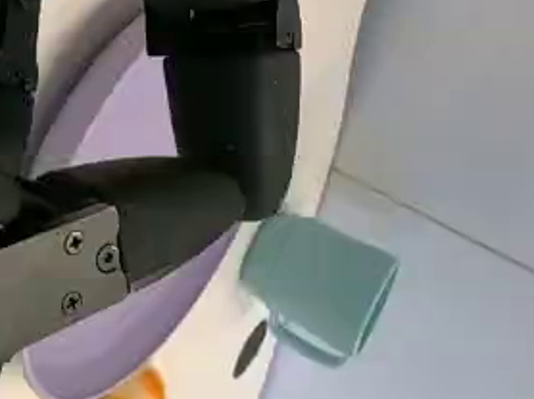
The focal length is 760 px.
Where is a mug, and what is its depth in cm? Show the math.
Position in the image: (323, 284)
Endpoints: (244, 258), (377, 318)
Size in pixels = √((377 - 244)² + (318 - 258)²) = 146 px
Physical size ≈ 9.2 cm
Depth = focal length × physical size / size in pixels = 760 × 9.2 / 146 = 47.9 cm
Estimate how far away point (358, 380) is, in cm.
62.6
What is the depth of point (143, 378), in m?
0.392
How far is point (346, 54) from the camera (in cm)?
54.7
